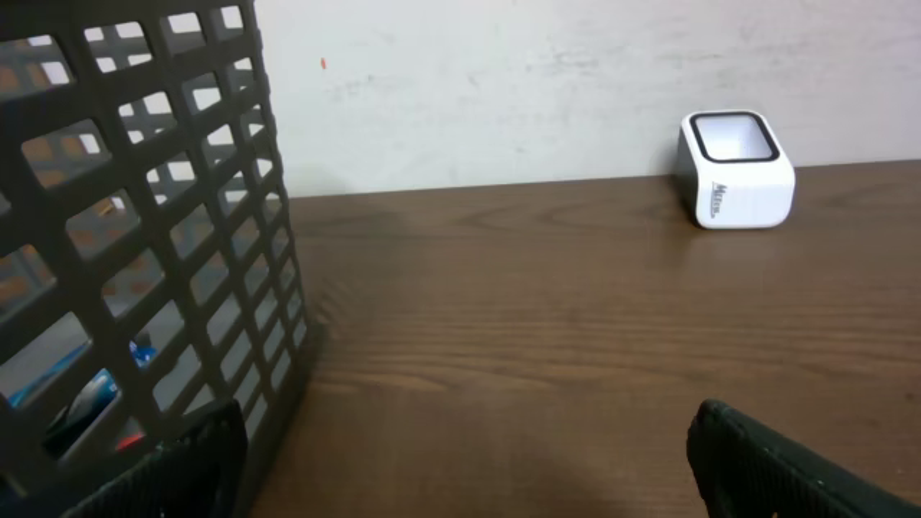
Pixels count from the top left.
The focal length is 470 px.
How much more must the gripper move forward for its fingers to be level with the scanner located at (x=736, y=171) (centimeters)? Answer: 36.5 centimeters
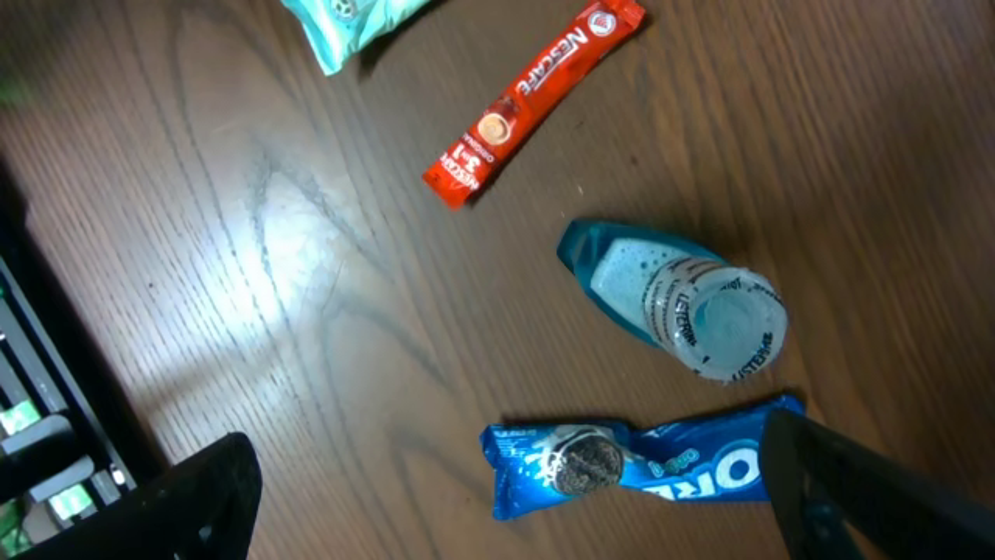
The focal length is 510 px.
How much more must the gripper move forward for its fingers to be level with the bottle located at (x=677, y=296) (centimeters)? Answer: 5.1 centimeters
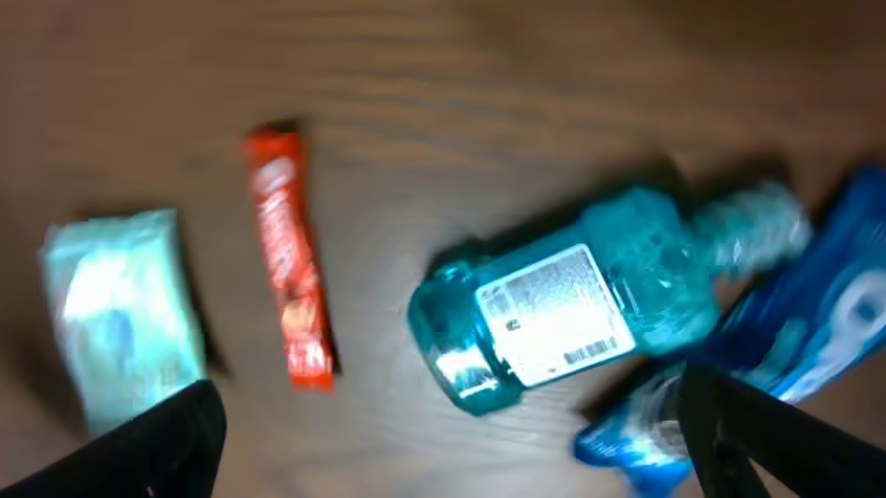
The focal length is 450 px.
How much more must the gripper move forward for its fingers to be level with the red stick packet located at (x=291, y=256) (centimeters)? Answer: 15.0 centimeters
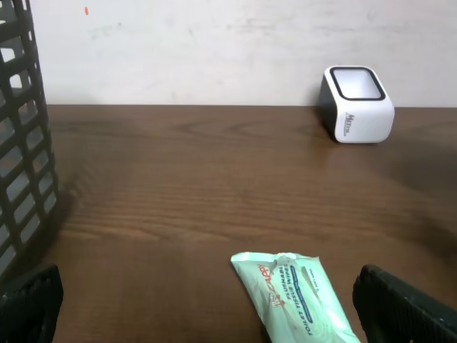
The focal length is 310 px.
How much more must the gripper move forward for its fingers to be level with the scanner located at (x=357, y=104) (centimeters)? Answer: 37.6 centimeters
